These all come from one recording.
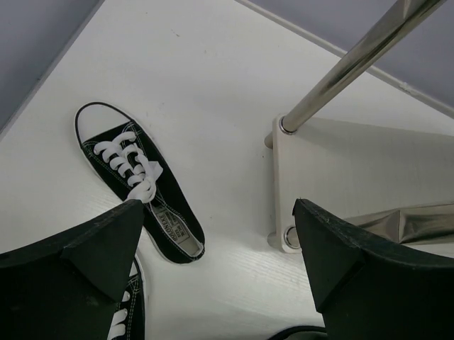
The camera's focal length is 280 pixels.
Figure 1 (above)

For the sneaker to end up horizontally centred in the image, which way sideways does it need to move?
right

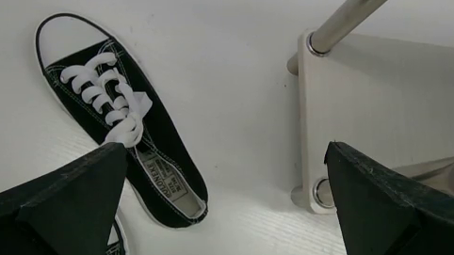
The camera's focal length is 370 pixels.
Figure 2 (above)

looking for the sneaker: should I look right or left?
left

